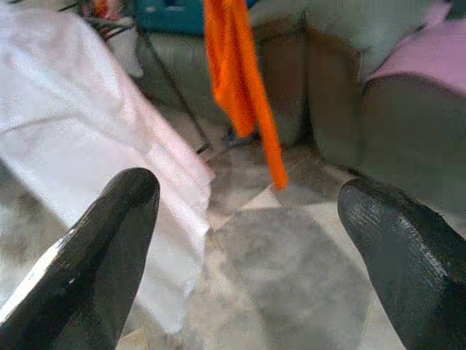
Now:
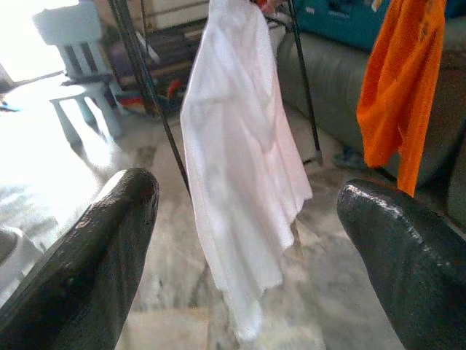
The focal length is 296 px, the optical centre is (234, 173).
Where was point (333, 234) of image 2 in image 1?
[239, 209]
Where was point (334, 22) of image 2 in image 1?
[174, 15]
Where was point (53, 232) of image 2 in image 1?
out of view
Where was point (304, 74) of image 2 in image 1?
[164, 71]
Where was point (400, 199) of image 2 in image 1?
on the gripper
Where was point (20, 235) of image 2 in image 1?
out of view
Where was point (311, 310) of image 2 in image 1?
[237, 284]
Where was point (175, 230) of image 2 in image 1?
hidden
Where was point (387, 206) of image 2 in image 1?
on the gripper
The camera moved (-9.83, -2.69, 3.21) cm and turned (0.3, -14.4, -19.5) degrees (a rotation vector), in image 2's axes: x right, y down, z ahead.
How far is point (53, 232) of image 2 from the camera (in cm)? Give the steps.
Same point in image 1: out of view, so can't triangulate
Depth by eye ≈ 110.8 cm
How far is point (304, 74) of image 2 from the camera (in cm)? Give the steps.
Same point in image 1: (164, 71)
Lens distortion: small
Corrected for the turn = (164, 71) rotated by (-0.3, 14.4, 19.5) degrees = (275, 69)
Disparity in x = 275 − 304 = -29 px
Pixels from centre = 275 − 234 = 41 px
Depth = (focal length × move right − pixels from centre × move ahead) / disparity = (296 × (-9.83) − 41 × 3.21) / (-29) = (-2909.68 − 131.61) / (-29) = -3041.29 / (-29) = 104.9 cm
